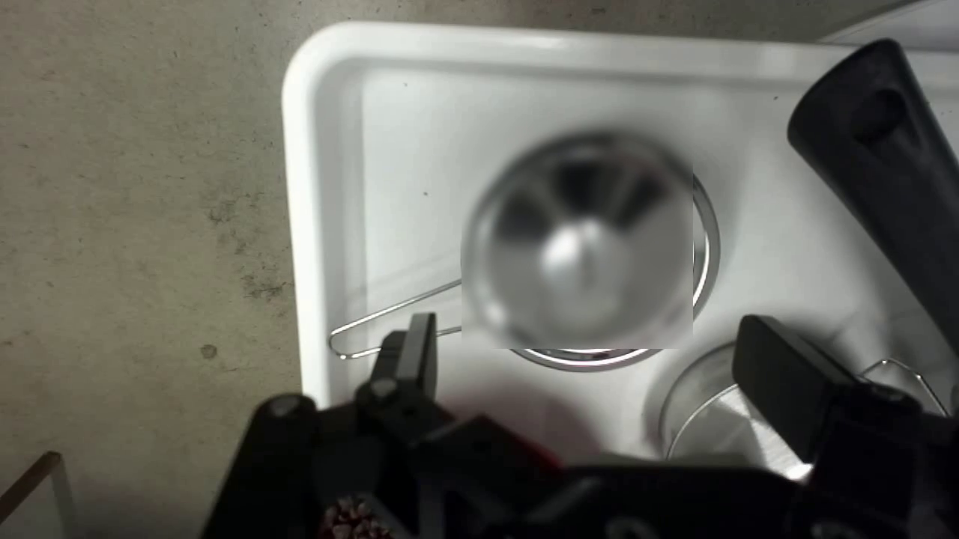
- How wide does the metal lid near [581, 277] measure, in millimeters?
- I'd put it at 90mm.
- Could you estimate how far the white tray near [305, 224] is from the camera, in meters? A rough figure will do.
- Around 0.22m.
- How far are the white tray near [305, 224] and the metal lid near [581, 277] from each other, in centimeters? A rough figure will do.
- Straight line: 11cm.
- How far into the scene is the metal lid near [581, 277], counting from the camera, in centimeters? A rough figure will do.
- Somewhere near 22cm.
